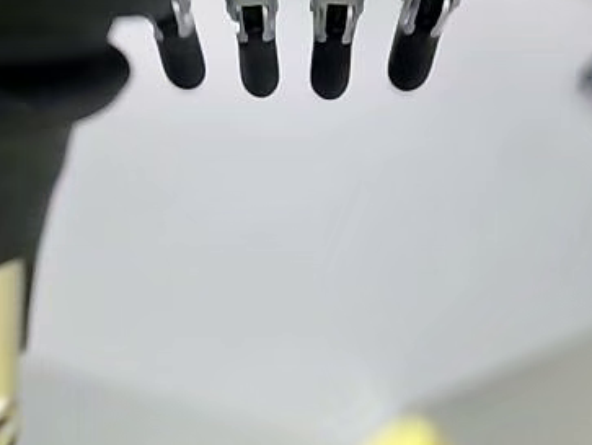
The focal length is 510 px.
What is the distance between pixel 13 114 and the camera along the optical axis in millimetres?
59

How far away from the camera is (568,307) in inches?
25.88

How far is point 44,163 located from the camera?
0.220ft

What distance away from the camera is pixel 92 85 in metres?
0.064

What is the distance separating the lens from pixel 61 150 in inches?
2.68

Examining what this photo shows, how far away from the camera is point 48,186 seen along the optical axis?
0.071m

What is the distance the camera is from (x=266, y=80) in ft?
0.691

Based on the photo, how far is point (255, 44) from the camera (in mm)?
188

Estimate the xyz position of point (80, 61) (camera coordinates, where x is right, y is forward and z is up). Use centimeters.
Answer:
(-2.7, 6.3, 2.0)

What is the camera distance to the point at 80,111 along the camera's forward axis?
65 millimetres
